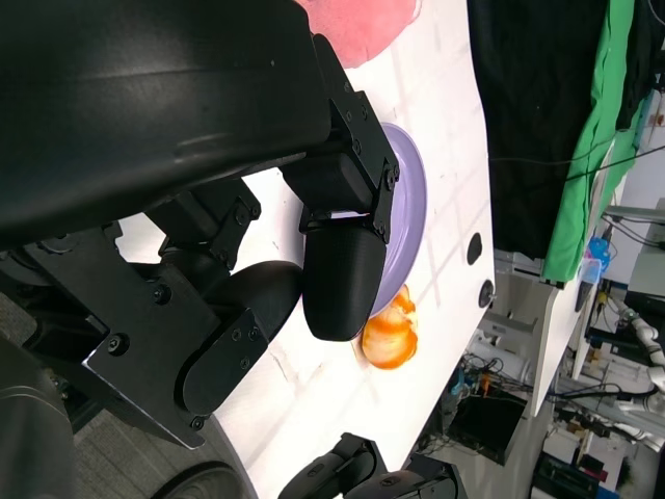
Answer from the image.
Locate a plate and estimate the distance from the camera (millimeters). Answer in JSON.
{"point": [400, 209], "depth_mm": 457}
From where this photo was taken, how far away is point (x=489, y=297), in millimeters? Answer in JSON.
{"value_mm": 829}
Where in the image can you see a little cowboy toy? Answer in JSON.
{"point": null}
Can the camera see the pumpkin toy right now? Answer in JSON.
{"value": true}
